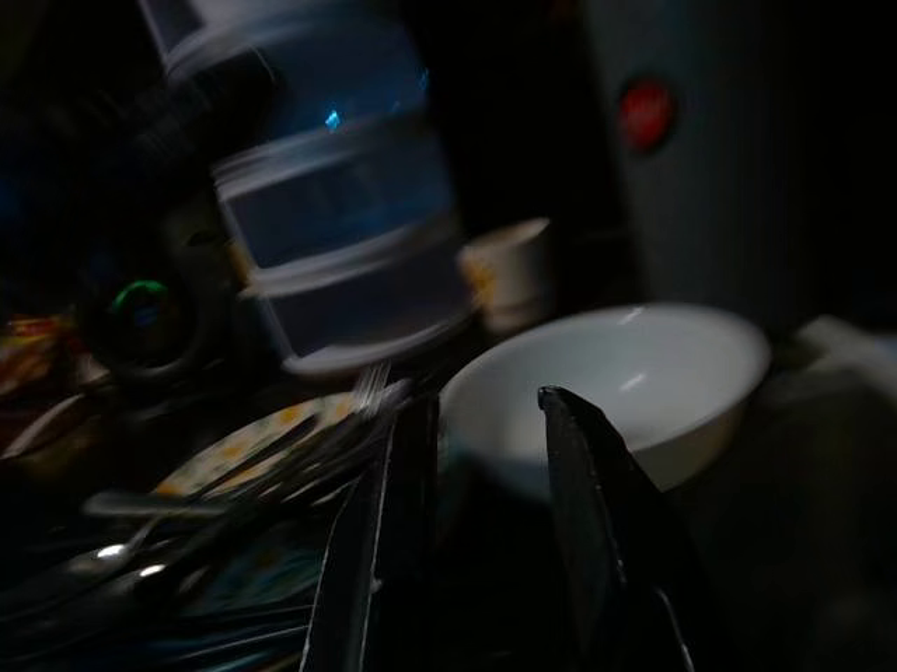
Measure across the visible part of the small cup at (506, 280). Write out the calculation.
True span ≈ 7.6 cm
Edge pixels: (474, 294), (551, 263)
Apparent span = √((551 − 474)² + (294 − 263)²) = 83 px
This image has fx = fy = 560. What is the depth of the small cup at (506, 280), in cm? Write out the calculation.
Depth = focal length × true span / apparent span = 560 × 7.6 / 83 = 51.3 cm
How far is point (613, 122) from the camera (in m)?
0.366
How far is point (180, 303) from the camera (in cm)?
58.9
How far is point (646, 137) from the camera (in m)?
0.351
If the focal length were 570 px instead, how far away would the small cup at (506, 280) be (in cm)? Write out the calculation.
Depth = focal length × true span / apparent span = 570 × 7.6 / 83 = 52.2 cm
